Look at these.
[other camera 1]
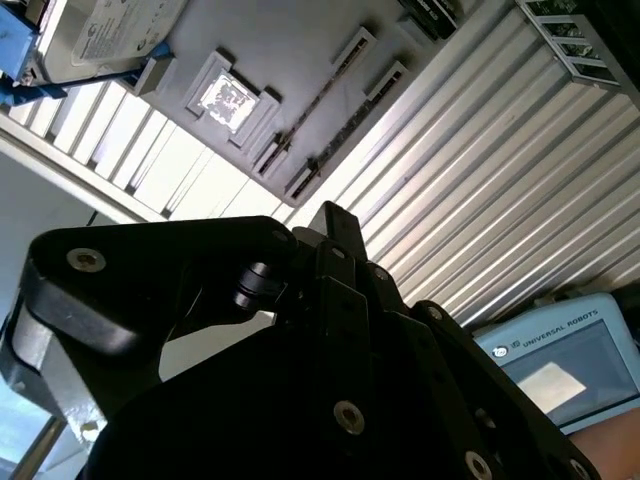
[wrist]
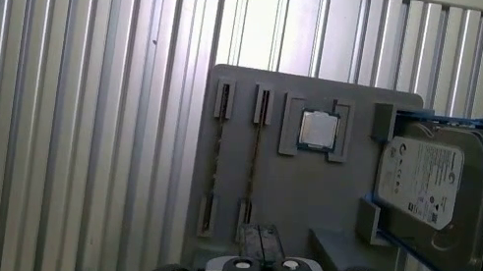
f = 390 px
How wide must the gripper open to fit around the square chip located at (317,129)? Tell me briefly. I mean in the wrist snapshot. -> About 1.3 in, judging by the image.
